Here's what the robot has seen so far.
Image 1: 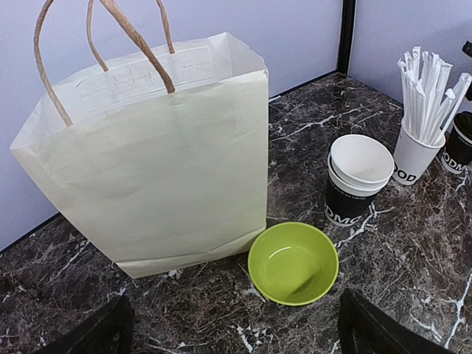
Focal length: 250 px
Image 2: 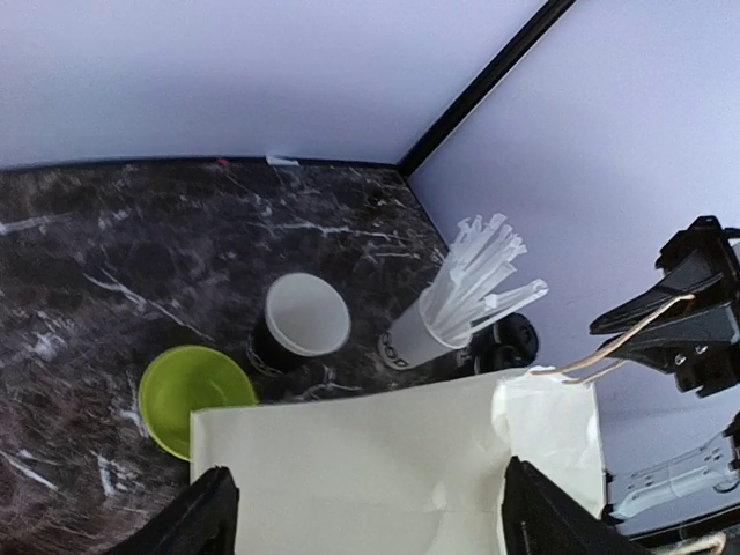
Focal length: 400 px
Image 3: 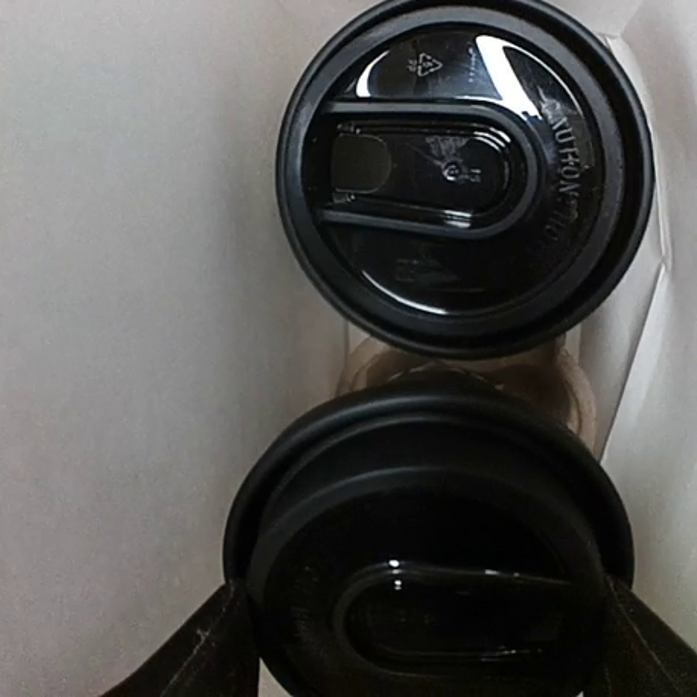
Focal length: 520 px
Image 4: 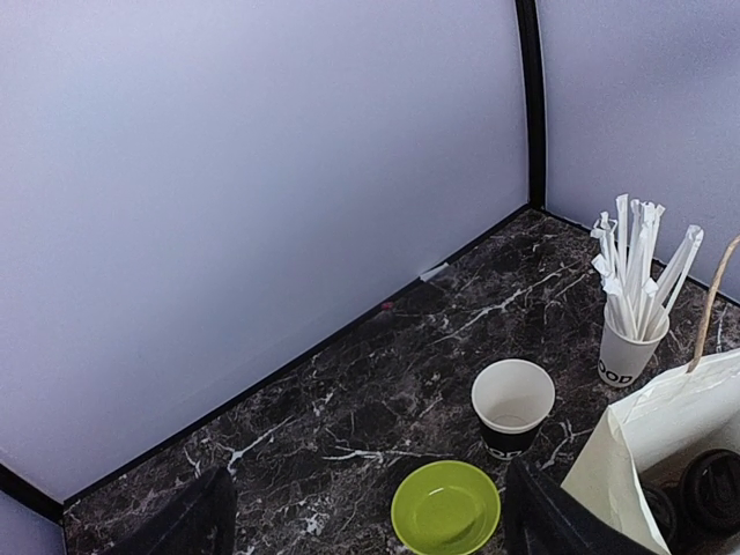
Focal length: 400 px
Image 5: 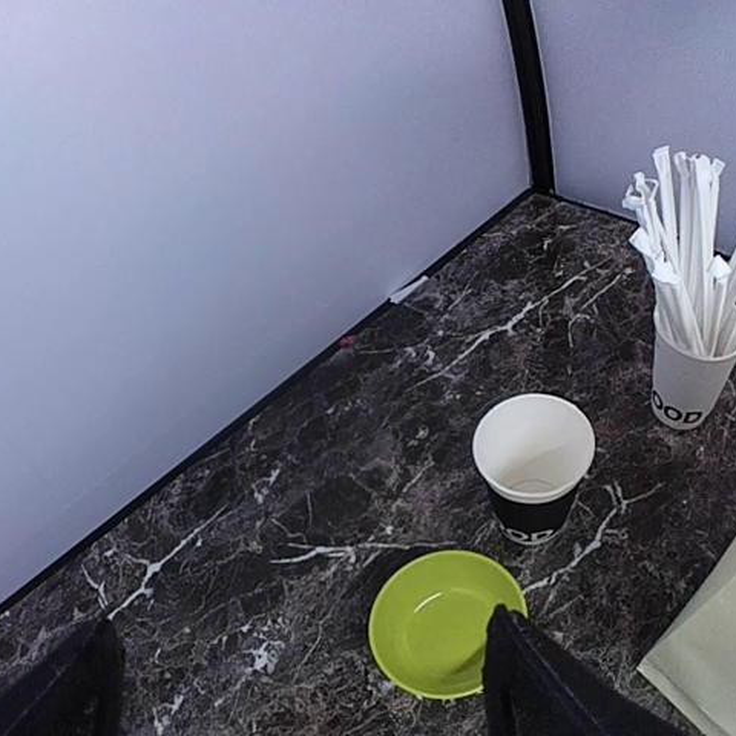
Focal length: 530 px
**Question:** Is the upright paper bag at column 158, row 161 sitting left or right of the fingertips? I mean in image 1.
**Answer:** left

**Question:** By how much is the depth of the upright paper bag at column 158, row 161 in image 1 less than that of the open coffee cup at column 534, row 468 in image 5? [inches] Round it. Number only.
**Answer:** 7

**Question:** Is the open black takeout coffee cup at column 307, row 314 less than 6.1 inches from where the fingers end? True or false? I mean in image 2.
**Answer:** False

